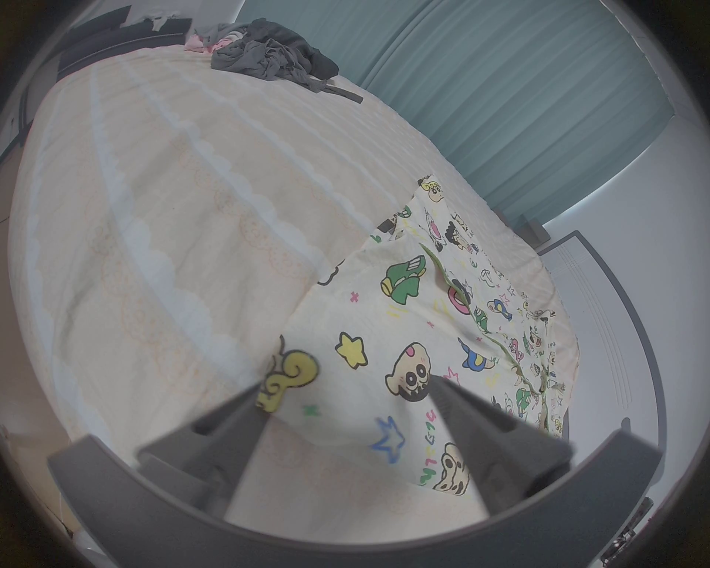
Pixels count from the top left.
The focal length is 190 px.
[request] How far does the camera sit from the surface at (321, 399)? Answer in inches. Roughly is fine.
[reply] 3
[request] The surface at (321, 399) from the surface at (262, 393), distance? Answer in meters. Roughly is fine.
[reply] 0.03
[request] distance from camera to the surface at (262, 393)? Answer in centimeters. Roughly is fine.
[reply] 7
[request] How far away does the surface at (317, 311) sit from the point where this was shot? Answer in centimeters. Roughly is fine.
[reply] 11
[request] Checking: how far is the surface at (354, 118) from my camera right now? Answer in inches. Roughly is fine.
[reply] 14
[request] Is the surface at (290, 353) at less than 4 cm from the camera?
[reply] No.
